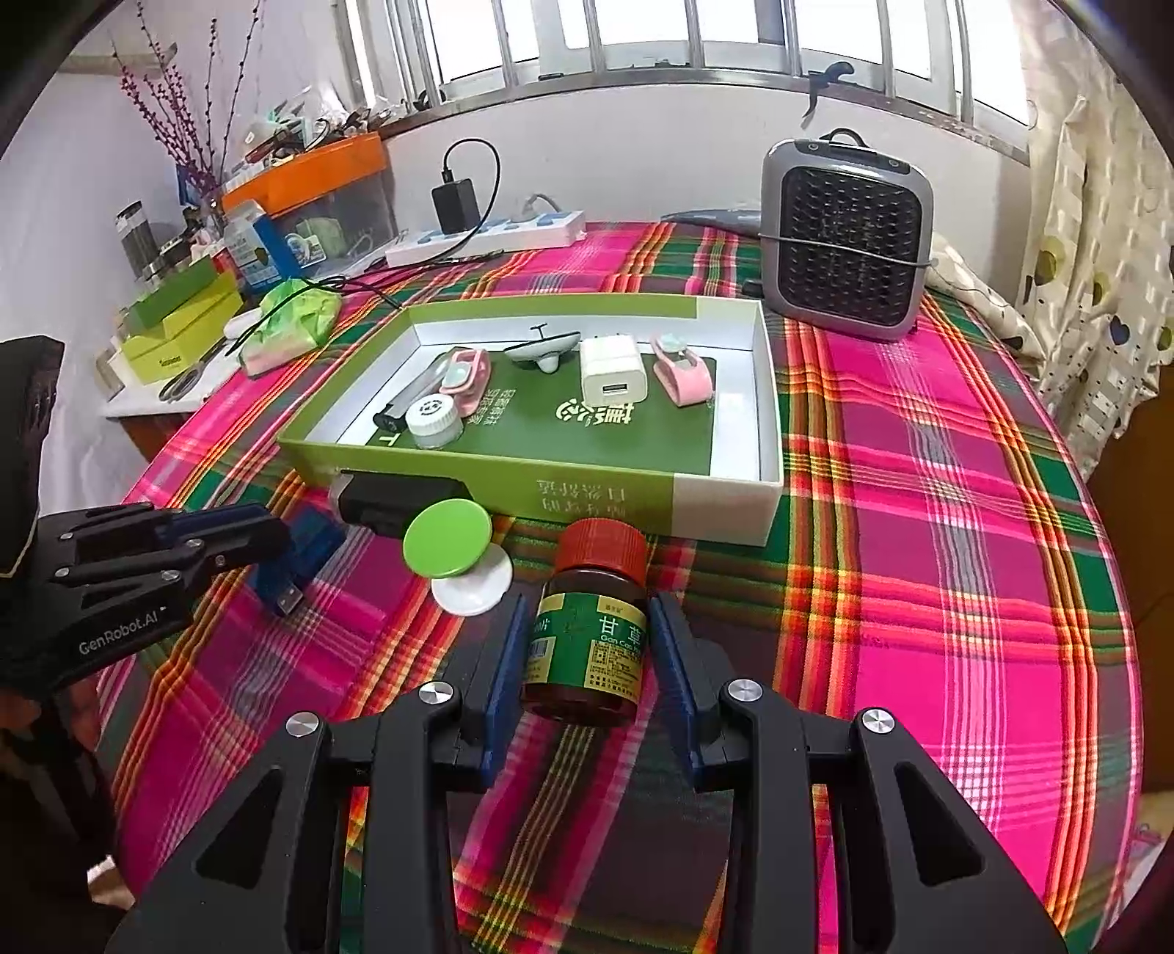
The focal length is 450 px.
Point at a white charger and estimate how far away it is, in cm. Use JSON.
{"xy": [613, 376], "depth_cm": 21.8}
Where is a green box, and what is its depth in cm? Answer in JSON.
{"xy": [727, 505], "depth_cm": 15.1}
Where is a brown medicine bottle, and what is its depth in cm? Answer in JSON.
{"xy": [588, 637], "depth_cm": 10.7}
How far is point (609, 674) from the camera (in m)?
0.103
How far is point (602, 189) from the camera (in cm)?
57.0
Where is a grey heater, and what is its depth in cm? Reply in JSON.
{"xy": [845, 213], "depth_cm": 20.2}
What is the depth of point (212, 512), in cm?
15.5
